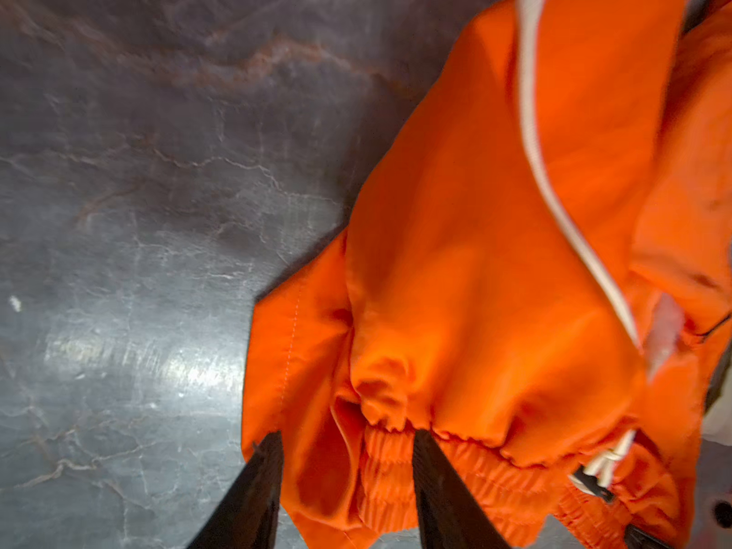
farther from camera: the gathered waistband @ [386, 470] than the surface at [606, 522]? nope
